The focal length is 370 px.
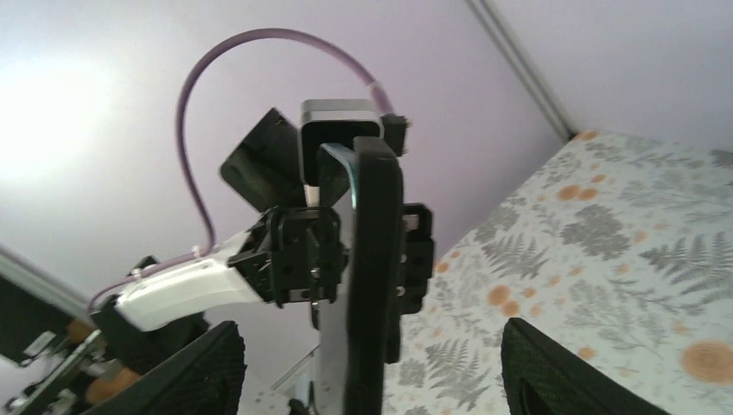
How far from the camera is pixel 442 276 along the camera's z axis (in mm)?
787

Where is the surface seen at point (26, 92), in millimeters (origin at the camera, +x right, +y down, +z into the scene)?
(-598, -208, 644)

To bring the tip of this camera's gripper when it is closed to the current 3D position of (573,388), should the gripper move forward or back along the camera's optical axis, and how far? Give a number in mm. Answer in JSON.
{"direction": "back", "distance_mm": 35}

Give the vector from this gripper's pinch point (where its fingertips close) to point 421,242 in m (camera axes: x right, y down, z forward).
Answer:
(0.033, -0.013, 0.146)

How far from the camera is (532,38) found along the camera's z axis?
70.3 cm

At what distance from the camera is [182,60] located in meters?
0.668

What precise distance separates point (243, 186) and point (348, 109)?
14.0 cm

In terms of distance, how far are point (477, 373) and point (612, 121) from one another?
0.529 m

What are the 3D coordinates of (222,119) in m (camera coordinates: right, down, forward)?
(-0.281, -0.176, 0.714)

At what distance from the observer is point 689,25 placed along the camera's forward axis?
0.435 metres

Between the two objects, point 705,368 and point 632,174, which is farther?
point 632,174

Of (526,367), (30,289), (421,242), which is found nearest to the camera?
(526,367)

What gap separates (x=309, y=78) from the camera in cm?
71.7

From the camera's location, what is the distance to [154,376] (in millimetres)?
64

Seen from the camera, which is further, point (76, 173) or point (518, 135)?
point (518, 135)

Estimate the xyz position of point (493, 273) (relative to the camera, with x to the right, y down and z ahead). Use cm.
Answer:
(23.2, 11.6, 68.2)

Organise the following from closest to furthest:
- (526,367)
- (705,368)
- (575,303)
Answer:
(526,367), (705,368), (575,303)

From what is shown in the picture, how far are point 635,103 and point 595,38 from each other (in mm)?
131

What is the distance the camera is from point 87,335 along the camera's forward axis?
91.9cm

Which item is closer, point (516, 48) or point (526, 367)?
point (526, 367)

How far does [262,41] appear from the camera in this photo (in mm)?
681

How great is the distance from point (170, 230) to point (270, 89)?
35.7 centimetres

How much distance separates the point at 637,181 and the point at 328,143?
606 millimetres

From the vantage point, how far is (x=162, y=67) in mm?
666

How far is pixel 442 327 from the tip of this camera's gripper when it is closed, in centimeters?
63.1

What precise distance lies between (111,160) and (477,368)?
2.475 feet

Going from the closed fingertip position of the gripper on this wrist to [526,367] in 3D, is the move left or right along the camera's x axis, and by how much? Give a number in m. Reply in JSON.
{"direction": "right", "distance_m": 0.031}
